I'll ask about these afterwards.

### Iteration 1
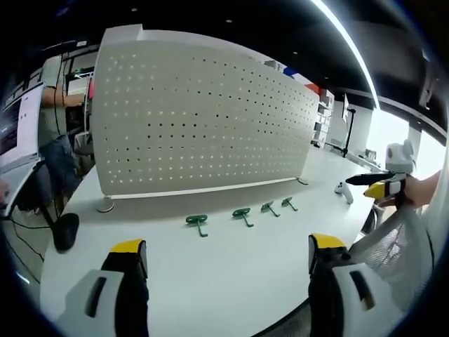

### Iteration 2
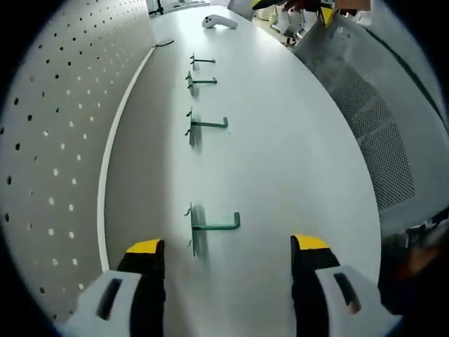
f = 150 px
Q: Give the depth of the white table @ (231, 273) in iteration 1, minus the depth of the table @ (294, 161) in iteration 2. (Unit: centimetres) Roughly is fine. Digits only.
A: 5
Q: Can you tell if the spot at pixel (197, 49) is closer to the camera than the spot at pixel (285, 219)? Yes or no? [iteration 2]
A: no
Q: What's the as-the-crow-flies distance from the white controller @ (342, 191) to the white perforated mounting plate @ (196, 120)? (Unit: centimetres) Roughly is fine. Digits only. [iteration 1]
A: 62
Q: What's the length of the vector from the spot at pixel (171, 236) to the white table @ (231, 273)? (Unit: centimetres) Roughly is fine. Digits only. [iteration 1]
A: 13
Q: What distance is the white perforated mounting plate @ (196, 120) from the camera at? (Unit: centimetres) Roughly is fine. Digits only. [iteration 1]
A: 32
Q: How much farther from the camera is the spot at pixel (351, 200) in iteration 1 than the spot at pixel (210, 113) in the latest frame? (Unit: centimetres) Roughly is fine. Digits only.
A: 25
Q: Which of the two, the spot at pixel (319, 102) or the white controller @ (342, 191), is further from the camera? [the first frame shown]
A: spot at pixel (319, 102)
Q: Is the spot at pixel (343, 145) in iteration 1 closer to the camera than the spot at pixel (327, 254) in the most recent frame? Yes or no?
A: no
